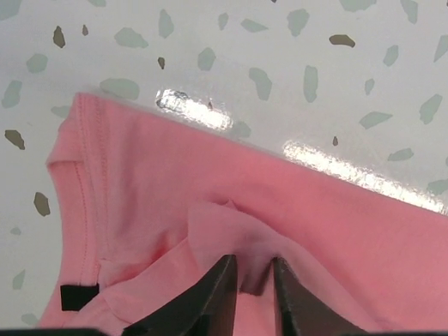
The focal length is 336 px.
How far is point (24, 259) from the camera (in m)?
0.195
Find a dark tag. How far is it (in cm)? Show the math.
Location: (78, 297)
Edges: (61, 298), (93, 297)
Span in the image = sqrt((93 - 61)**2 + (298 - 297)**2) = 32 px
Actual span ~ 1.9 cm
Depth = focal length * actual span / span in the image = 336 * 1.9 / 32 = 19.9 cm
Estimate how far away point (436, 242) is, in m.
0.202
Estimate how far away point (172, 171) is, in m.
0.185
